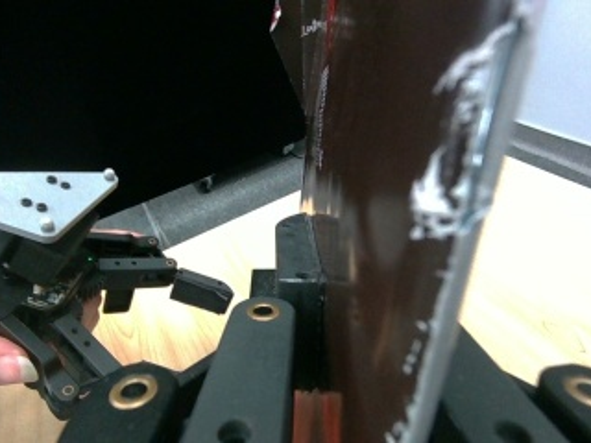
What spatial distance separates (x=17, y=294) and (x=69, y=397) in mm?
60

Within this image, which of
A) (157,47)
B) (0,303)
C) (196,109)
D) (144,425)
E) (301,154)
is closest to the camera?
(144,425)

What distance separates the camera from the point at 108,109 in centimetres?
117.6

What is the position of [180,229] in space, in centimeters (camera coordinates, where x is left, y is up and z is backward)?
(43.6, -3.1, -149.9)

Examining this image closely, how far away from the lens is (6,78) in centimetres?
100.0

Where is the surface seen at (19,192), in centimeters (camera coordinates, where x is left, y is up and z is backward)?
(13.0, 1.4, -18.3)

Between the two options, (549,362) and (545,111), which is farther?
(545,111)

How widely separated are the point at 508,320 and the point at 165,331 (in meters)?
0.284

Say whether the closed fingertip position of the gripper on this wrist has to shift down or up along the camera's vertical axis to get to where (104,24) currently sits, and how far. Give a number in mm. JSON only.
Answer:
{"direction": "up", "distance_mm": 539}

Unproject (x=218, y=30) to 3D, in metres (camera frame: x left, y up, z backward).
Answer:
(0.238, 0.593, -1.230)

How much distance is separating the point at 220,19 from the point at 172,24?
0.495 feet

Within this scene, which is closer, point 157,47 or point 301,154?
point 157,47

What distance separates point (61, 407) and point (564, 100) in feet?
5.452

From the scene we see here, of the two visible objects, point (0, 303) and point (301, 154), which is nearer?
point (0, 303)

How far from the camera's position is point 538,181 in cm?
44.7

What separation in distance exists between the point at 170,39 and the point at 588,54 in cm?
128.5

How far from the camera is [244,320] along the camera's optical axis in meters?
0.070

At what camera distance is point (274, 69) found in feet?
4.619

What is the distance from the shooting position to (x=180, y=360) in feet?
1.072

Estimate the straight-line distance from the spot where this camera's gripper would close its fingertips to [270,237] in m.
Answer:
0.324

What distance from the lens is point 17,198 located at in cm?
18.1

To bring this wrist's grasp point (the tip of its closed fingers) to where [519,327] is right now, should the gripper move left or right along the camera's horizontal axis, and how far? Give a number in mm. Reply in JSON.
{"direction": "right", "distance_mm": 165}

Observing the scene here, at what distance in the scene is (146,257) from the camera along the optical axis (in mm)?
264

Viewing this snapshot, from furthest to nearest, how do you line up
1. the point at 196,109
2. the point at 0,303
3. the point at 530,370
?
the point at 196,109 → the point at 530,370 → the point at 0,303

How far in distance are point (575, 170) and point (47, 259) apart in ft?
5.362

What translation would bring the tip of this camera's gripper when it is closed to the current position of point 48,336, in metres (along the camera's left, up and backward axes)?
(0.135, -0.054, -0.093)

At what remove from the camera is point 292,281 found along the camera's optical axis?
0.085m
